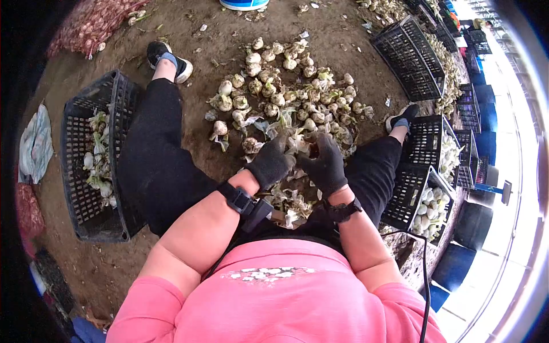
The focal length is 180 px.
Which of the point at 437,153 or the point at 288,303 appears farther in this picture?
the point at 437,153

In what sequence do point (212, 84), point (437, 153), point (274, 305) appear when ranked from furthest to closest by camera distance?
point (437, 153)
point (212, 84)
point (274, 305)

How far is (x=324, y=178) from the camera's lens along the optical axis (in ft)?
1.109

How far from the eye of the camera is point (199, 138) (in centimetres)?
50.7

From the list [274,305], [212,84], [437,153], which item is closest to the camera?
[274,305]

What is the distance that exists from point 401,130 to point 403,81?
33.3cm

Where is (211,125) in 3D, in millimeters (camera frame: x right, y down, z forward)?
(-229, -164, 514)

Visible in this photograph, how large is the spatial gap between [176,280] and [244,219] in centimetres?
16.4

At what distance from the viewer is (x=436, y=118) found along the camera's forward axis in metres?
0.579

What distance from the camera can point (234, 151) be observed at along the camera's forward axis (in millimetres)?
549

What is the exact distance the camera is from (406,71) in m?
0.602

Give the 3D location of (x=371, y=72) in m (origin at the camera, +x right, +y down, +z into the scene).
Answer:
(0.415, -0.487, 0.636)

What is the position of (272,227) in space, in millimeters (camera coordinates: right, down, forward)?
(-23, 112, 381)

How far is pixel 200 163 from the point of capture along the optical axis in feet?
1.700

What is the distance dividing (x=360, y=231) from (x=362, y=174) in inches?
10.10

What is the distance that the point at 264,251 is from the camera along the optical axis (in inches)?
10.65

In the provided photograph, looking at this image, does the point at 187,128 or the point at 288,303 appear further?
the point at 187,128

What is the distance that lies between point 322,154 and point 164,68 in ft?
1.607

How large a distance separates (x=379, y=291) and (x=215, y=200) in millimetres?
288

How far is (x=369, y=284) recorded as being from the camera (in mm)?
226

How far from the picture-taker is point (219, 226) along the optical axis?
10.26 inches

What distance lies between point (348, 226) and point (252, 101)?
472 millimetres
